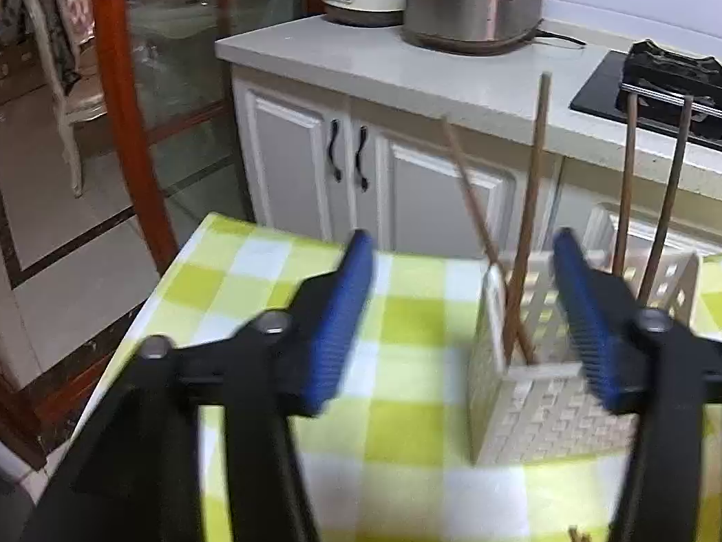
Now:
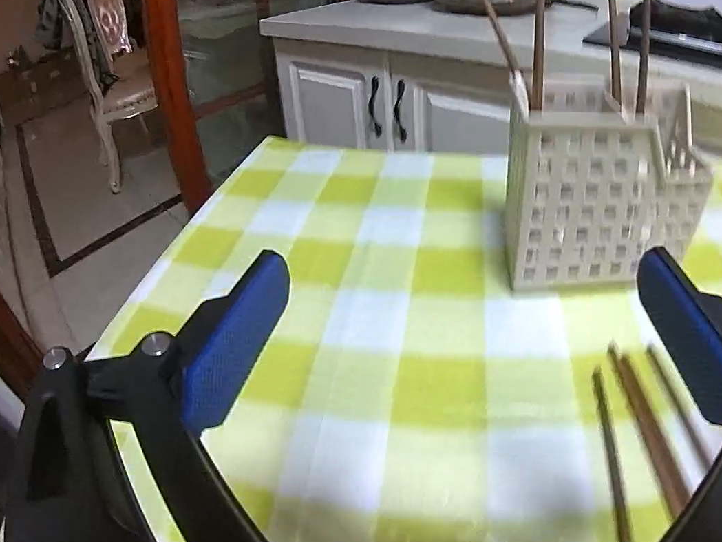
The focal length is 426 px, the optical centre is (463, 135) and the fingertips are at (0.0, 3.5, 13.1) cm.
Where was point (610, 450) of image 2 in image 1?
out of view
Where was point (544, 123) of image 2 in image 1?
[526, 379]
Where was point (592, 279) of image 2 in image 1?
[560, 455]
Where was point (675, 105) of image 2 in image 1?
[684, 274]
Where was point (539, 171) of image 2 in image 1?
[511, 405]
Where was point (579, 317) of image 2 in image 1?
[542, 491]
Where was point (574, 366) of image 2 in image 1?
out of view
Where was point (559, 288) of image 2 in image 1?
[524, 462]
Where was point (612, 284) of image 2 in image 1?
[581, 453]
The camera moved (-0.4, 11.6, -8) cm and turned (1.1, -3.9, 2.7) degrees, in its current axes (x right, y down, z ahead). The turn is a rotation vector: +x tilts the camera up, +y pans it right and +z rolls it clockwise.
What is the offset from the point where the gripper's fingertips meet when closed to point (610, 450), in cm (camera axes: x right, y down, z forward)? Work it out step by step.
Same point in image 1: out of view, so can't triangulate
Depth by eye ≈ 18.4 cm
Right of the camera ≈ 8.4 cm
Down from the camera ≈ 18.1 cm
From the fingertips = (right, down, depth) − fingertips = (8.4, 18.1, 18.4) − (0.0, 3.5, 13.1) = (8.4, 14.6, 5.3) cm
Is that point where the fingertips would close? no
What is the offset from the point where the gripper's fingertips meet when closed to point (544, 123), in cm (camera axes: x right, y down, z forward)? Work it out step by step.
Same point in image 1: (526, 379)
Lens distortion: too large to triangulate
Depth by eye ≈ 24.2 cm
Right of the camera = (x − centre x) × depth / focal length = (544 − 463) × 24.2 / 426 = 4.6 cm
Down from the camera = (y − centre y) × depth / focal length = (123 − 135) × 24.2 / 426 = -0.7 cm
From the fingertips = (right, down, depth) − fingertips = (4.6, -0.7, 24.2) − (0.0, 3.5, 13.1) = (4.6, -4.2, 11.1) cm
Is that point where the fingertips would close? no
